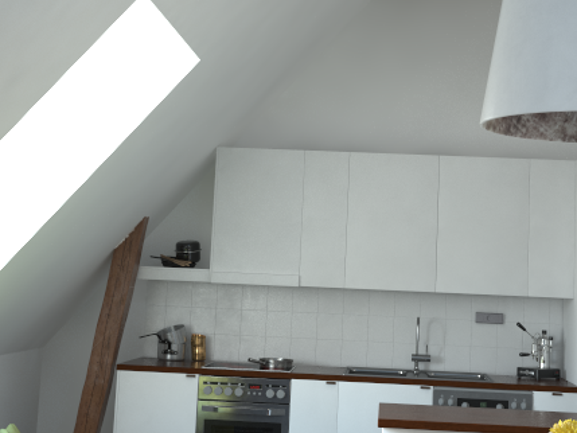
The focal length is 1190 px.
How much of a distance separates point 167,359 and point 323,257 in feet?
4.24

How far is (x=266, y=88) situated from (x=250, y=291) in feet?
4.85

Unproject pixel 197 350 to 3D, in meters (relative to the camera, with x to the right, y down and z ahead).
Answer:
(-0.62, 0.91, 8.30)

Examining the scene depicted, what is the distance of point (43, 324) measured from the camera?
7.97 metres

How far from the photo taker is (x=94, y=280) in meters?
8.20

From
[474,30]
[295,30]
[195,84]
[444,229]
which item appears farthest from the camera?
[474,30]

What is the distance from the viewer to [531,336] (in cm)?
804

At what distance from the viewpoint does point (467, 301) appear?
8318mm

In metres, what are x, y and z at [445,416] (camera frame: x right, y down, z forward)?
(0.71, 0.90, 5.50)

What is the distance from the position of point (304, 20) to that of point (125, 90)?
162 cm

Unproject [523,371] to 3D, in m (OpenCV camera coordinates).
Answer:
(1.57, 1.03, 8.03)

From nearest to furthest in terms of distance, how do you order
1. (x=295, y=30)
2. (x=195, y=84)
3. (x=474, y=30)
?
1. (x=195, y=84)
2. (x=295, y=30)
3. (x=474, y=30)

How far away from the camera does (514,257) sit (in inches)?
309

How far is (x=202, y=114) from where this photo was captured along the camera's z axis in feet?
23.0

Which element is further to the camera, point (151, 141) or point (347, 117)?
point (347, 117)

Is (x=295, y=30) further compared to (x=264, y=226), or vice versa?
(x=264, y=226)

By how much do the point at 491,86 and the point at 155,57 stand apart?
3078mm

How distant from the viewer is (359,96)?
846 centimetres

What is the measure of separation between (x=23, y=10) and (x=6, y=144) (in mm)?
2343

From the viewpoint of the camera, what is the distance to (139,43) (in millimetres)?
5696

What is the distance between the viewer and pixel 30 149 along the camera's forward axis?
240 inches

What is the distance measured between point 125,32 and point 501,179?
332cm

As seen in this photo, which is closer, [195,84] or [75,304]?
[195,84]
